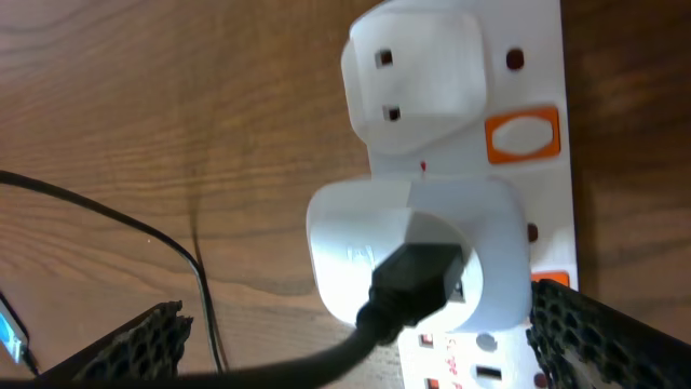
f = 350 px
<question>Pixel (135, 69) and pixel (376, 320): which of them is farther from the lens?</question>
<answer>Pixel (135, 69) sits farther back.</answer>
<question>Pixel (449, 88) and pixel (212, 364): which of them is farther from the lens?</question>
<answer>Pixel (212, 364) sits farther back.</answer>
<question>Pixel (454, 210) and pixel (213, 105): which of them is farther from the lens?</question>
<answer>Pixel (213, 105) sits farther back.</answer>
